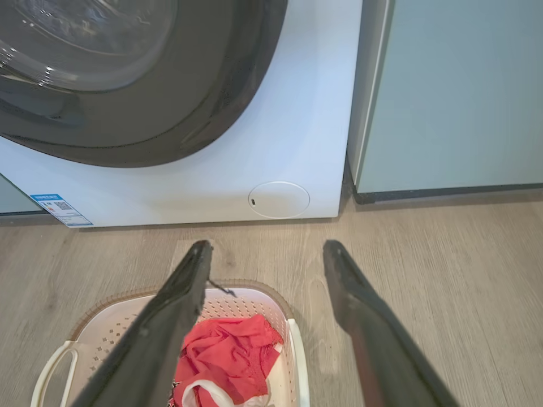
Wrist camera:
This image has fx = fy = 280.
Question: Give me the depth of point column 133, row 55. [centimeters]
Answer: 31.2 centimeters.

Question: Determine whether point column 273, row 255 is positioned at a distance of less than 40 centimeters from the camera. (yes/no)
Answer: No.

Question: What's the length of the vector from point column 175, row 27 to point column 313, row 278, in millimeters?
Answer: 434 millimeters.

